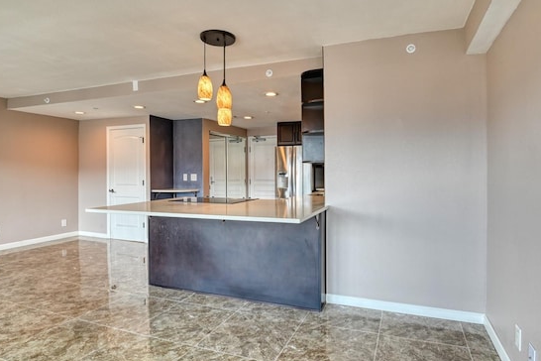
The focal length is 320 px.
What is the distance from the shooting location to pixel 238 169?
7.26 metres

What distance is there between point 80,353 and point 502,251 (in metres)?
2.81

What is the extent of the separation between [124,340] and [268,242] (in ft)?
4.20

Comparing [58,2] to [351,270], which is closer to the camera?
[58,2]

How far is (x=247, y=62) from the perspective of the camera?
10.8 ft

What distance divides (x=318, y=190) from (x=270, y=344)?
3.29 metres

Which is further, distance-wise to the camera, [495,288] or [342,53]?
[342,53]

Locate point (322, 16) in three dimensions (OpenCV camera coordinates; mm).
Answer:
(389, -1215, 2297)

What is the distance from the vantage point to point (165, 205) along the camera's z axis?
3010mm

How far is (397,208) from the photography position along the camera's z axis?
102 inches

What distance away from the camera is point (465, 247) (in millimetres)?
2394

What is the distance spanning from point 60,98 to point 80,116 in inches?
47.3

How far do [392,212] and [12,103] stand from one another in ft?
18.8

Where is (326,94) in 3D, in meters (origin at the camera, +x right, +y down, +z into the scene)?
(0.51, -0.77, 2.80)

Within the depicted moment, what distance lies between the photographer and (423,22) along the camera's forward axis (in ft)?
7.59

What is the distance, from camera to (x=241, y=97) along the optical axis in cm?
411

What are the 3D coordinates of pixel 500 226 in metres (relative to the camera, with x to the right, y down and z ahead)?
(1.50, 0.30, 1.99)

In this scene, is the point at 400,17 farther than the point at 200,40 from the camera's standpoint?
No

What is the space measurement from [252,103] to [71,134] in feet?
12.5

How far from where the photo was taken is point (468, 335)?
2.23 metres

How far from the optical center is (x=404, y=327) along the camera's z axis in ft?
7.80
